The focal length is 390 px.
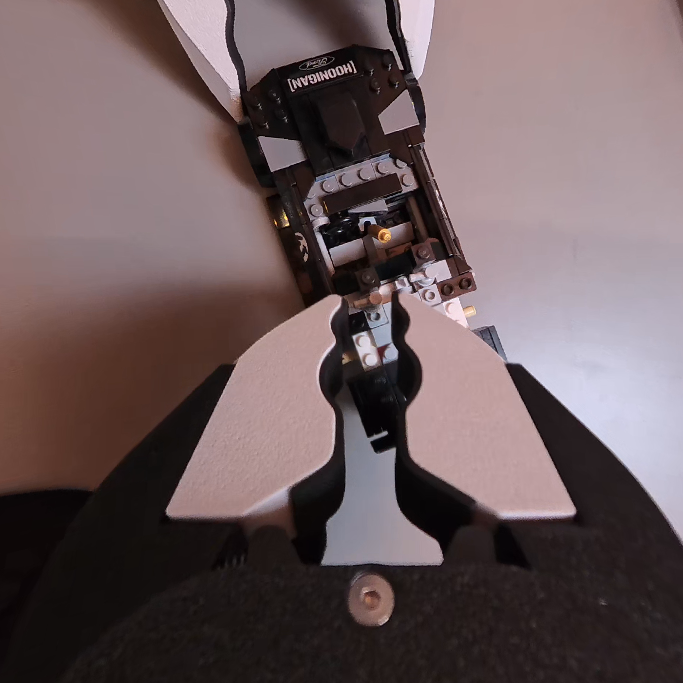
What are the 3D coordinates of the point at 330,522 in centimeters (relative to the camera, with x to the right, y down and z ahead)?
(-0.4, 8.3, 18.4)

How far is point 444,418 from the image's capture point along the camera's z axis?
8.0cm

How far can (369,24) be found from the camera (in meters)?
0.183

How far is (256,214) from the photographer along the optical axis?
7.25 inches

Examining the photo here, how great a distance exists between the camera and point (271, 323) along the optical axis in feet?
0.605

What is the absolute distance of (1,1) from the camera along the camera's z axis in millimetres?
184

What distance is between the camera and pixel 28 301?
185mm

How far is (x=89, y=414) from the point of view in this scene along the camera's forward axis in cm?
18.4

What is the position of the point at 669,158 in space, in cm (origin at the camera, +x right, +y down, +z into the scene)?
(16.7, -9.3, 18.3)

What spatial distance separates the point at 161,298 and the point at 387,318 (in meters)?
0.104

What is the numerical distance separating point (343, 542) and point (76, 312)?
159 mm

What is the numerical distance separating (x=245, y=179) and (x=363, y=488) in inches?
6.07

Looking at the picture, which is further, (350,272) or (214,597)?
(350,272)

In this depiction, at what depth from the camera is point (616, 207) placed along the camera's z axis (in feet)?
0.601

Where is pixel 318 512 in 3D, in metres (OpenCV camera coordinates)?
(-0.004, 0.031, 0.074)

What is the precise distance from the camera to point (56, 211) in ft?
0.605

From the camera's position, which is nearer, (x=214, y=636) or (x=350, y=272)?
(x=214, y=636)

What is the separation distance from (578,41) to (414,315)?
0.617 ft

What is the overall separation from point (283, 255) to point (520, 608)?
0.162 m

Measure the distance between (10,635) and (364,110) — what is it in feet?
0.802
